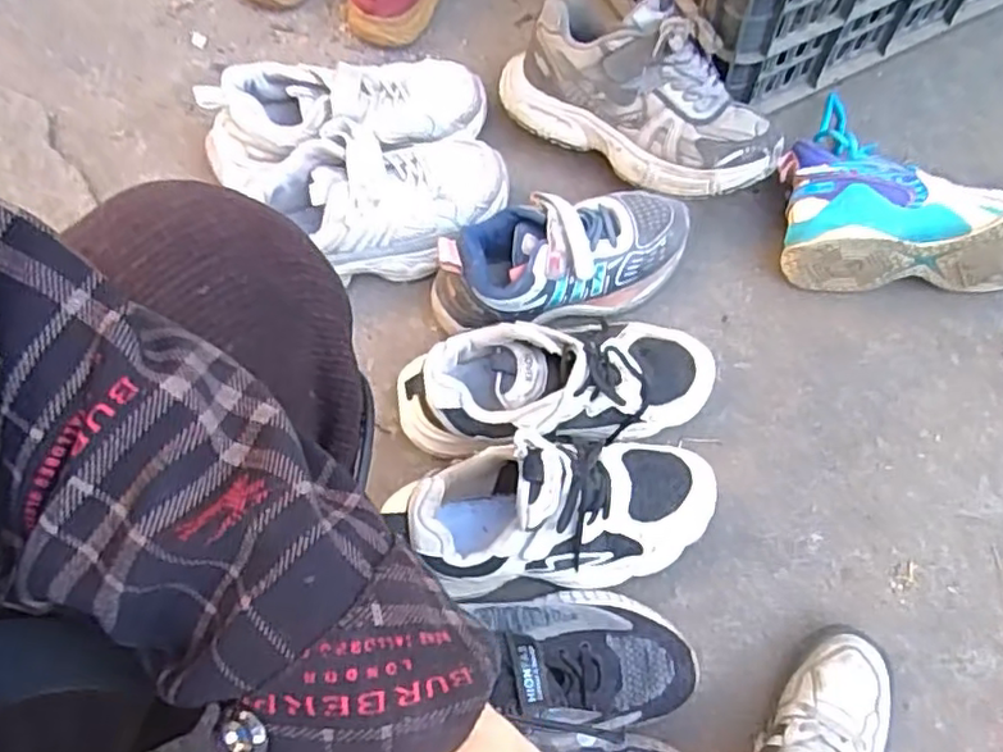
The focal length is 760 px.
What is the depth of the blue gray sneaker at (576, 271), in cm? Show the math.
Edge pixels: (433, 274), (687, 243)
Real span across the view ~ 20.9 cm
Span in pixels = sqrt((687 - 433)**2 + (274 - 243)**2) = 256 px
Depth = focal length * real span / span in pixels = 760 * 20.9 / 256 = 62.0 cm
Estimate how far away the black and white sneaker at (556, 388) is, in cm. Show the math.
Edge pixels: (395, 401), (717, 368)
Real span across the view ~ 25.3 cm
Span in pixels = sqrt((717 - 395)**2 + (401 - 368)**2) = 324 px
Depth = focal length * real span / span in pixels = 760 * 25.3 / 324 = 59.3 cm
